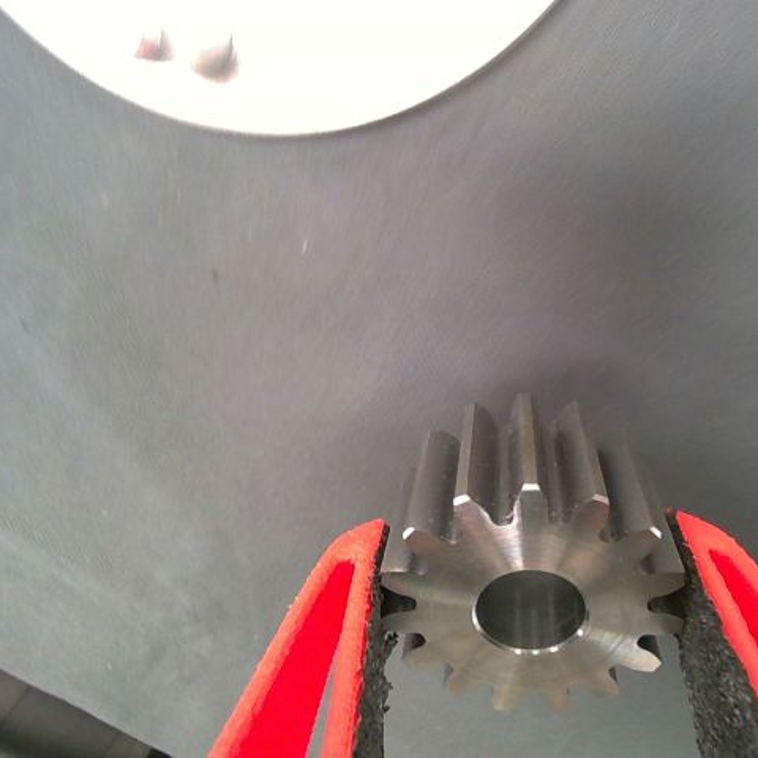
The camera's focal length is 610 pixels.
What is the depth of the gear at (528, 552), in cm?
8.0
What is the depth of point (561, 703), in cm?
9.1
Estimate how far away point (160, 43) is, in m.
0.103
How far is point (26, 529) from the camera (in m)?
0.163
